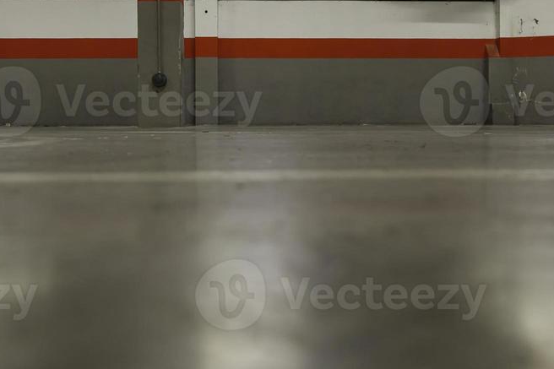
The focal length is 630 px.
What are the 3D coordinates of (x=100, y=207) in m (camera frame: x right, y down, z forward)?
(-0.32, 0.04, 1.16)

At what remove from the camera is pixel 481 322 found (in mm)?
553

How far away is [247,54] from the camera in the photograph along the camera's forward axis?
428 inches

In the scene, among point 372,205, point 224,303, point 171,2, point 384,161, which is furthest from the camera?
point 171,2

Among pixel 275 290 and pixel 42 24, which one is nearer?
pixel 275 290

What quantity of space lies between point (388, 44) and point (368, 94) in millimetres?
942

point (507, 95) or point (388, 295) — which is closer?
point (388, 295)

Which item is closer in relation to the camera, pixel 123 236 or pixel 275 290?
pixel 275 290

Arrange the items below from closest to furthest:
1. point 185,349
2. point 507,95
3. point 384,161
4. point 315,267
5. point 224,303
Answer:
point 185,349
point 224,303
point 315,267
point 384,161
point 507,95

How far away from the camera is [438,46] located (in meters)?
10.8

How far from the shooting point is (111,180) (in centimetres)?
160

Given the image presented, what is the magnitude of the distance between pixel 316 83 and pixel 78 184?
9669 millimetres

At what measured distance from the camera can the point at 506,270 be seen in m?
0.71

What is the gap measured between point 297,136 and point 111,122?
7.04 m

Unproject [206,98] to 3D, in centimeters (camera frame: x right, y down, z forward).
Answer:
(-119, -149, 1065)

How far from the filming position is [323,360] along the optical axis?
0.48 meters

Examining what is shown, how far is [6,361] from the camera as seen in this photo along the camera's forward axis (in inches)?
18.7

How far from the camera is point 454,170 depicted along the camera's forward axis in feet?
5.96

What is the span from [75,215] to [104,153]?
1589mm

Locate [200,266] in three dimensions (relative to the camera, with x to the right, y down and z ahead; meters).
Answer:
(-0.09, 0.09, 0.74)

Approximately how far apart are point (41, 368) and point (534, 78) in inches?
439

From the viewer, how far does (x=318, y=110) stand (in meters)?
11.0

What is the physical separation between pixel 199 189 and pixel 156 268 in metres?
0.70
